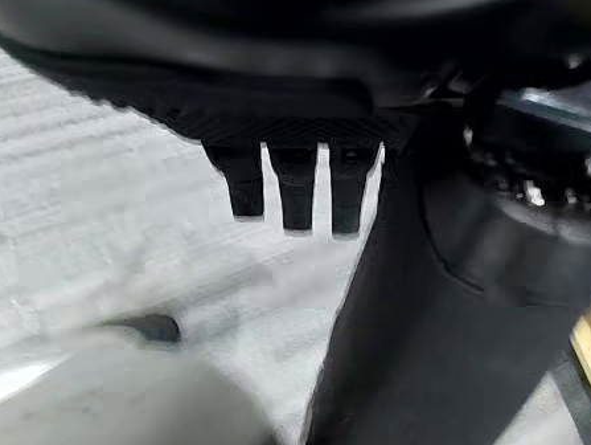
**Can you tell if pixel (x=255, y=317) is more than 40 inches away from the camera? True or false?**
False

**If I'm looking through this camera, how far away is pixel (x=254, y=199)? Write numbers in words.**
Six inches

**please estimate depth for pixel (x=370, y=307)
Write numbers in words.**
Two inches

